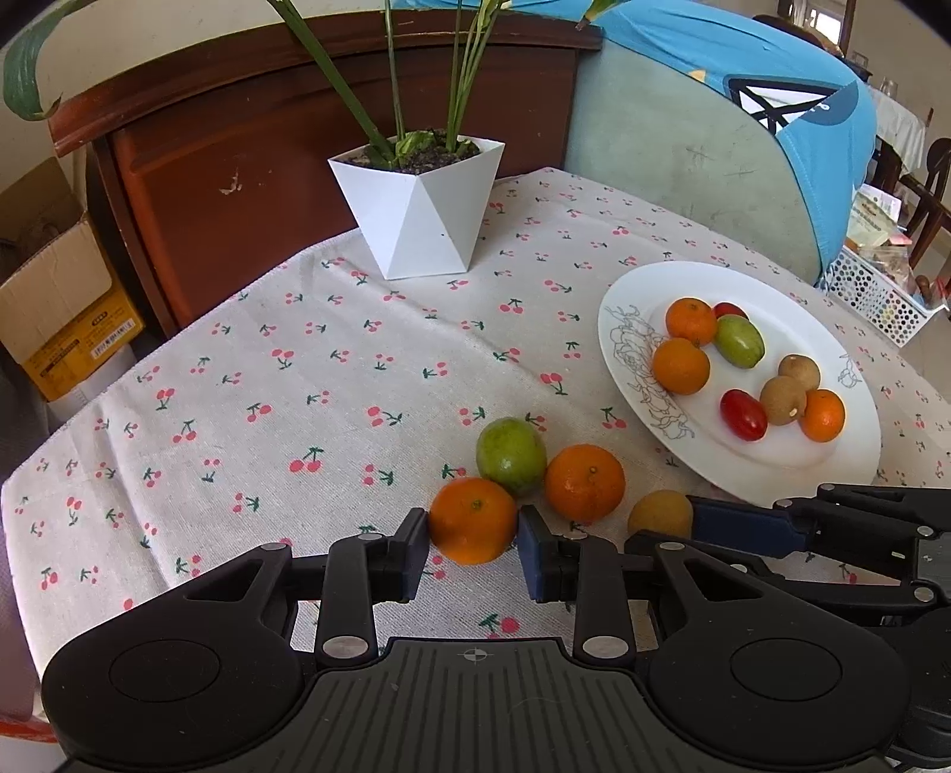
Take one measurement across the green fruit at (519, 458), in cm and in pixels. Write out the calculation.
Actual span ~ 3.0 cm
Edges: (480, 435), (544, 473)
Span in the image = sqrt((544 - 480)**2 + (473 - 435)**2) = 74 px
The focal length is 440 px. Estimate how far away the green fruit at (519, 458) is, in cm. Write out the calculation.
Distance = focal length * actual span / span in the image = 440 * 3.0 / 74 = 17.8 cm
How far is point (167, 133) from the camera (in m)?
0.163
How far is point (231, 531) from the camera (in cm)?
16.7
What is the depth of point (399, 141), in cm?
24.3
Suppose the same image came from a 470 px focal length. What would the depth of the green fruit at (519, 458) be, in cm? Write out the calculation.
Distance = focal length * actual span / span in the image = 470 * 3.0 / 74 = 19.1 cm
